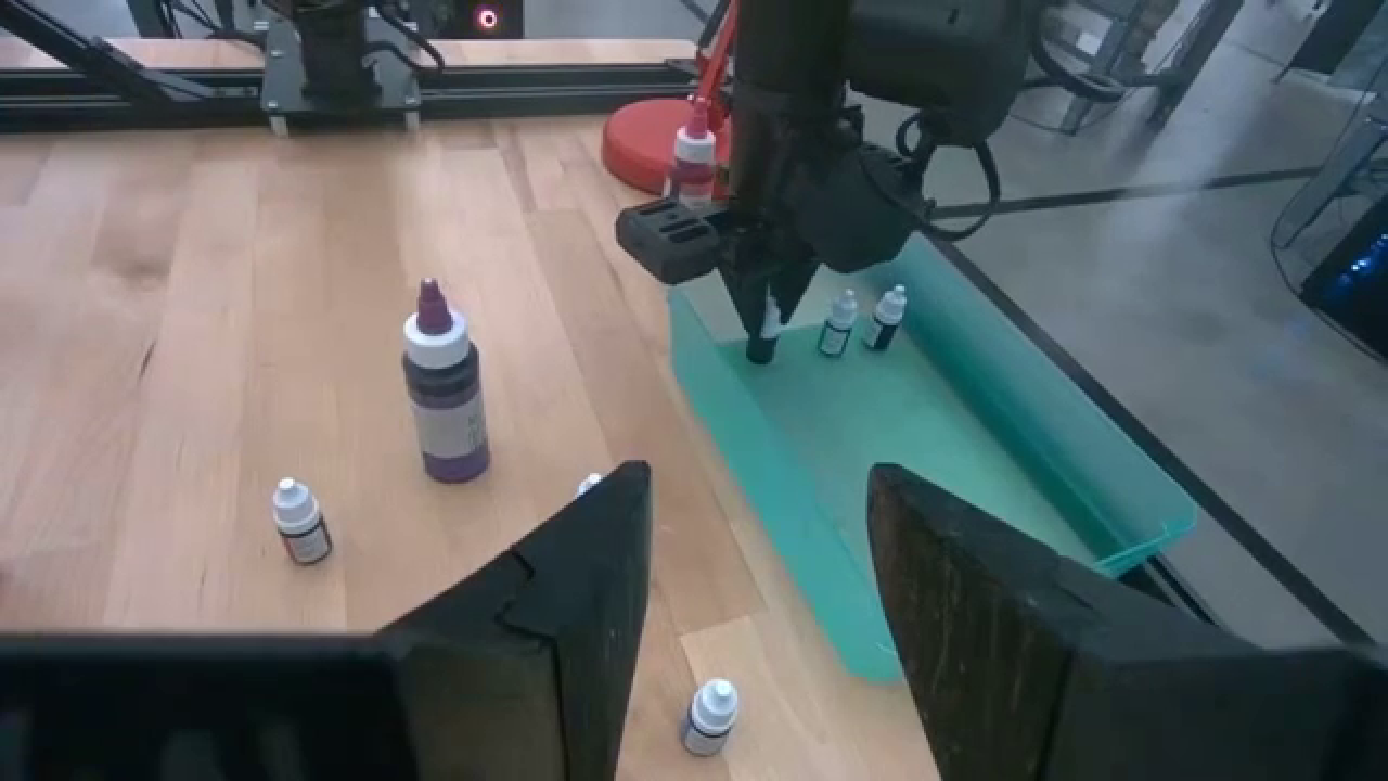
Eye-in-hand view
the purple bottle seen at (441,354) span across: 3.2 centimeters
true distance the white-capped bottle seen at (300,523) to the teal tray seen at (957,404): 38.3 centimeters
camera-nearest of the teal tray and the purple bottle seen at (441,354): the purple bottle
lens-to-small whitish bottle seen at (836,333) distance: 46.9 centimeters
